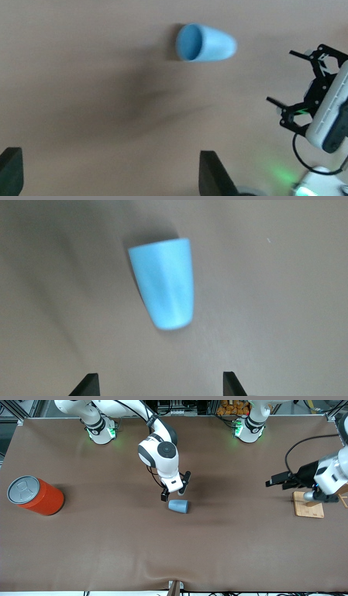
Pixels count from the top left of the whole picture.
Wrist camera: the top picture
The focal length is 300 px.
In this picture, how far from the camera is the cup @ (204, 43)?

Somewhere near 58.1 centimetres.

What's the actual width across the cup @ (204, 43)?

My estimate is 7.4 centimetres.

